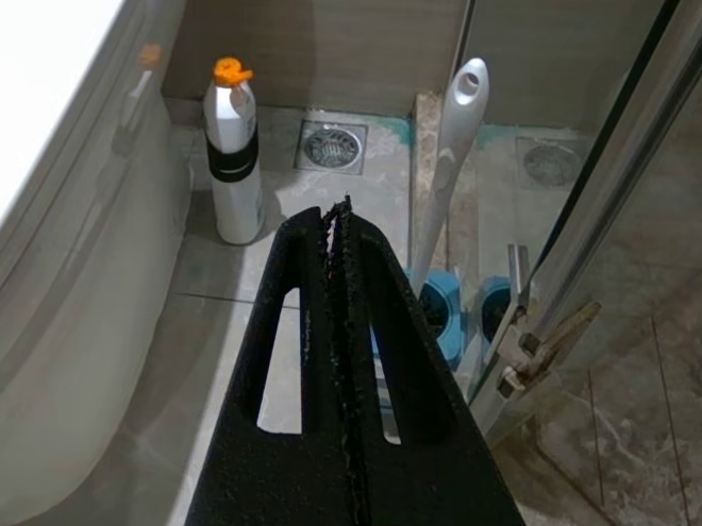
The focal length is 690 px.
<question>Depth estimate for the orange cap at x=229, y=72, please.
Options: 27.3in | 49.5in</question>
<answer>27.3in</answer>
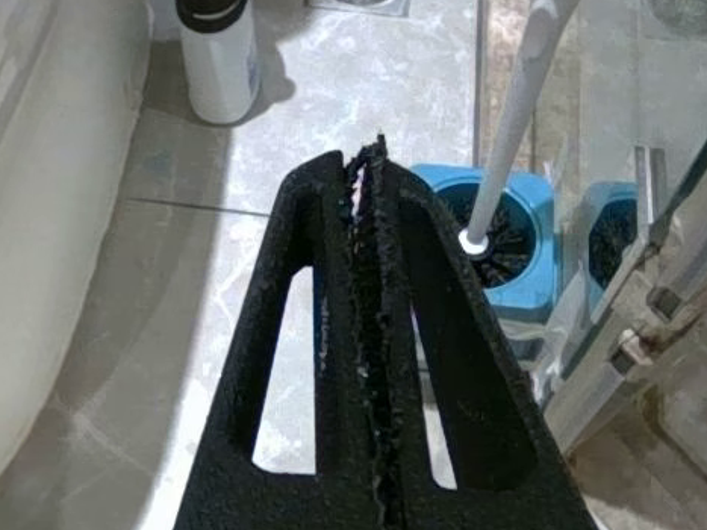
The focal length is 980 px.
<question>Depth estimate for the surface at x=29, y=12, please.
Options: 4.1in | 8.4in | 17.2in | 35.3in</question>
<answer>17.2in</answer>
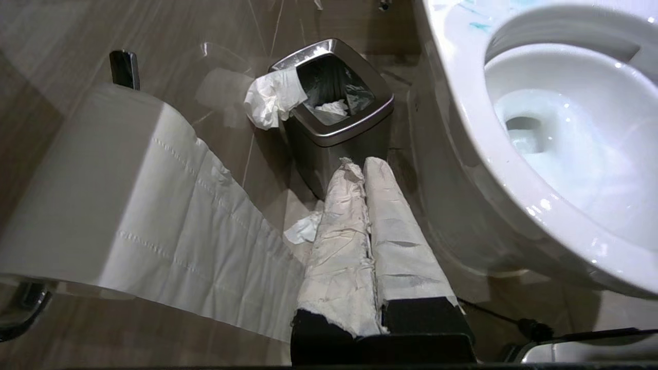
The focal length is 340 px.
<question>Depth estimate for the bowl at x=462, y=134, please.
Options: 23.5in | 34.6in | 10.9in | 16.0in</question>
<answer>16.0in</answer>
